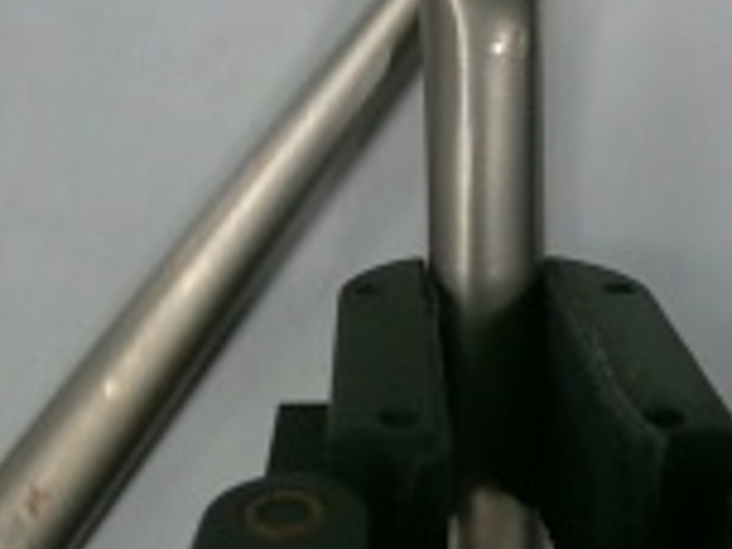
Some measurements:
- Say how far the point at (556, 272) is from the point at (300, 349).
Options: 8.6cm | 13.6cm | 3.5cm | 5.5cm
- 3.5cm
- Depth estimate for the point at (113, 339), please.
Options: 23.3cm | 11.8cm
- 11.8cm
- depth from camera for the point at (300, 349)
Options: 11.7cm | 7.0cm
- 11.7cm
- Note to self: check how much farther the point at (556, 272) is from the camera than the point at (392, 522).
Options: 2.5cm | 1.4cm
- 2.5cm
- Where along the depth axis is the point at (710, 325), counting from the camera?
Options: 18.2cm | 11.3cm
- 11.3cm
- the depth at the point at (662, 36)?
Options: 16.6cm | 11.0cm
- 11.0cm
